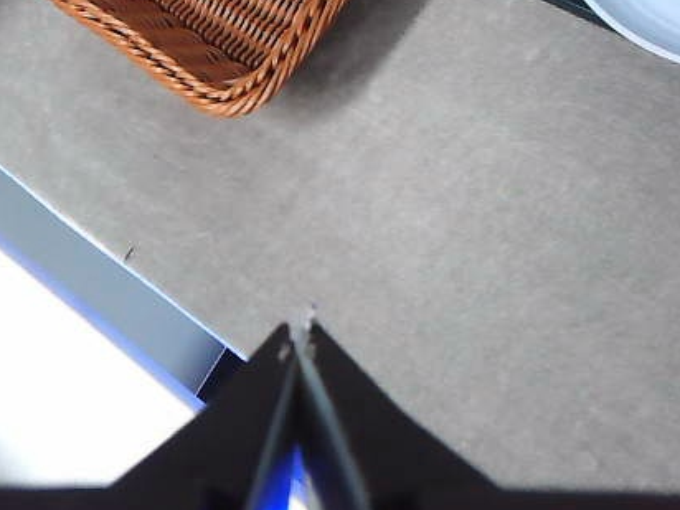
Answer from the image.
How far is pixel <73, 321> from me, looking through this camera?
49.2 cm

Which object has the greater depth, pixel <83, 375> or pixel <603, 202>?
pixel <83, 375>

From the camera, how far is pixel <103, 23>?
38.1 cm

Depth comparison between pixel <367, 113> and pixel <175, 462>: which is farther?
pixel <367, 113>

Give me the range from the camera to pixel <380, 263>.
38.5 cm

